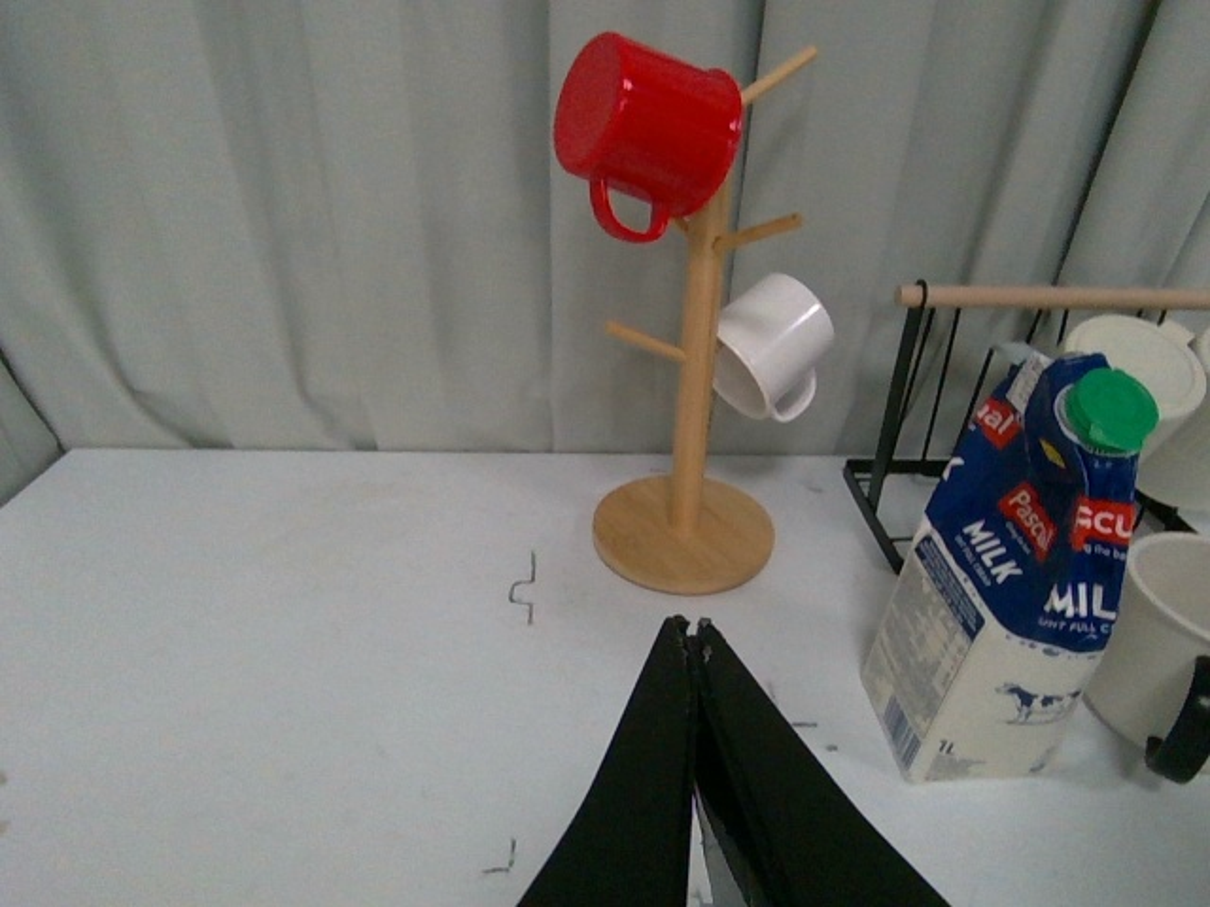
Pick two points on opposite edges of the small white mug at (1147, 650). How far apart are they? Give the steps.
Real span ≈ 11.3 cm
Opposite edges: (1147, 537), (1147, 760)
Span in pixels = 760 − 537 = 223 px
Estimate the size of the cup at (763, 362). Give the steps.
Real span ≈ 8.9 cm
Opposite edges: (746, 414), (793, 278)
Span in pixels = √((793 − 746)² + (414 − 278)²) = 144 px
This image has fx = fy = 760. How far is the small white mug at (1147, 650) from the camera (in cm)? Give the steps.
Depth = focal length × real span ÷ span in pixels = 760 × 11.3 ÷ 223 = 38.5 cm
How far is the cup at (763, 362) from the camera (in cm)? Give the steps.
Depth = focal length × real span ÷ span in pixels = 760 × 8.9 ÷ 144 = 47.0 cm
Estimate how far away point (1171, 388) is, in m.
0.41
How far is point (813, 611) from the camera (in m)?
0.47
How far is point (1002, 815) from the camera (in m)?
0.35
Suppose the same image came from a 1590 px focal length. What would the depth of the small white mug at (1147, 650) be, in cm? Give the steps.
Depth = focal length × real span ÷ span in pixels = 1590 × 11.3 ÷ 223 = 80.6 cm
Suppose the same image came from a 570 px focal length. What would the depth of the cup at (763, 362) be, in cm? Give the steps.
Depth = focal length × real span ÷ span in pixels = 570 × 8.9 ÷ 144 = 35.2 cm
